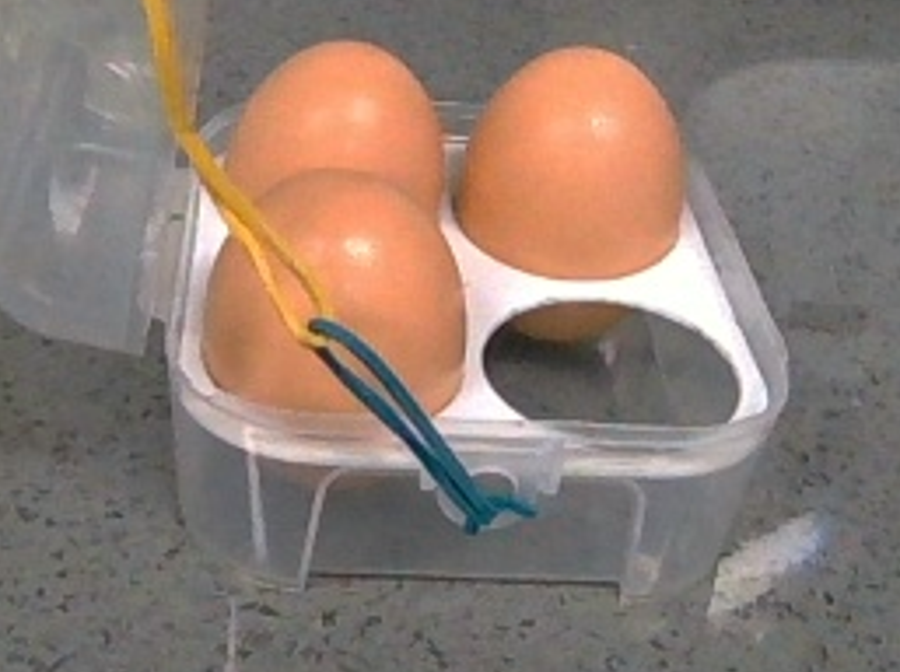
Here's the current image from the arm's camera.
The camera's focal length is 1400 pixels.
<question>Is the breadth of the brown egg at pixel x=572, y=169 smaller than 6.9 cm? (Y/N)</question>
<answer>Y.</answer>
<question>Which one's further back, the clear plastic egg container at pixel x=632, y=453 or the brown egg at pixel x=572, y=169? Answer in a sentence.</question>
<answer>Given the clear plastic egg container at pixel x=632, y=453 and the brown egg at pixel x=572, y=169, the farther one from the lens is the brown egg.</answer>
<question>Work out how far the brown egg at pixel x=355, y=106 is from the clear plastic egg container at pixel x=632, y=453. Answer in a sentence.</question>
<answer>The brown egg at pixel x=355, y=106 and the clear plastic egg container at pixel x=632, y=453 sit about 8.0 cm from each other.</answer>
